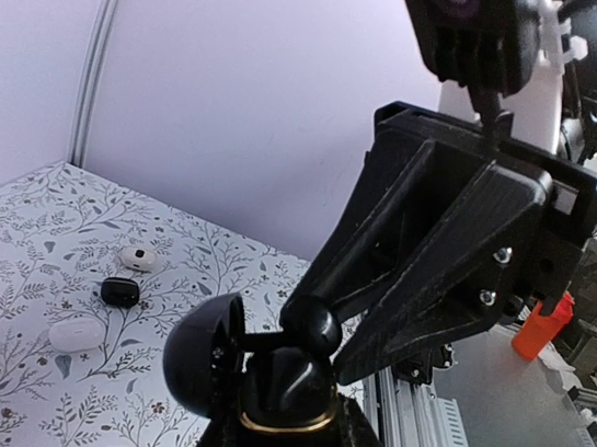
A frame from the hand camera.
[request] How far off is the surface at (441, 75) from the surface at (560, 164)?
[reply] about 5 centimeters
[request] Tell me which of the surface at (236, 307) and the surface at (38, 335) is more distant from the lens.
[reply] the surface at (38, 335)
[request] If I'm looking through this camera, how far away is the surface at (549, 16)?
[reply] about 8 centimeters
